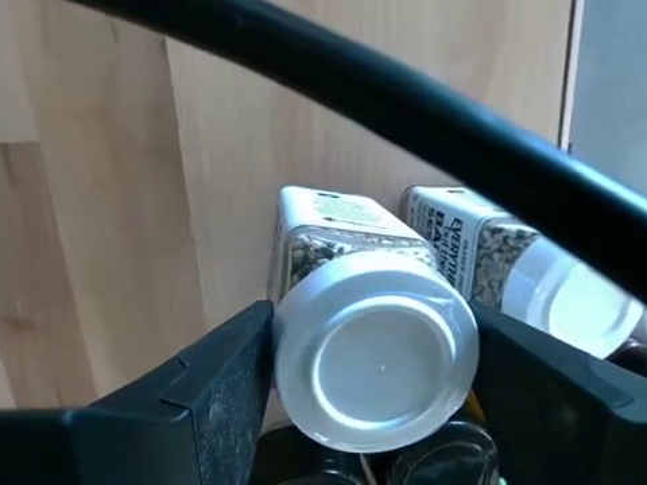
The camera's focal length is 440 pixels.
**Question:** In the end effector's frame, what displacement reaches the white-lidded spice jar at (514, 274)? (in meters)
**Answer:** right: 0.046 / up: 0.000 / forward: 0.026

